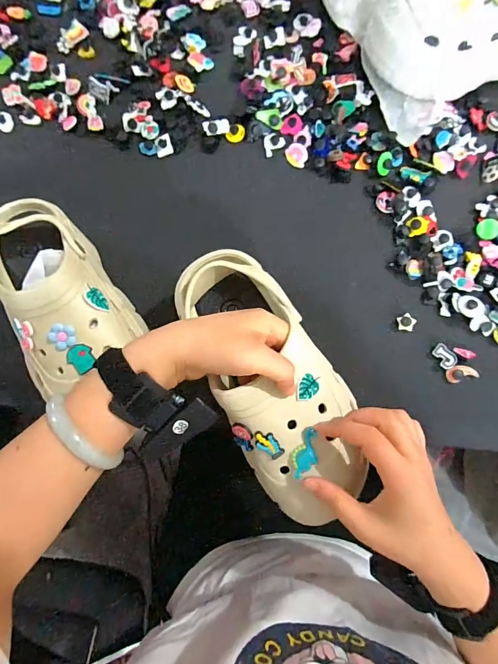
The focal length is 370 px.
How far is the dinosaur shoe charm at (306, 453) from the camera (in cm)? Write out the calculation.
Opposite edges: (303, 430), (303, 478)
Physical size ≈ 4.1 cm
Size in the image = 478 − 430 = 48 px
Depth = focal length × physical size ÷ size in the image = 370 × 4.1 ÷ 48 = 31.6 cm
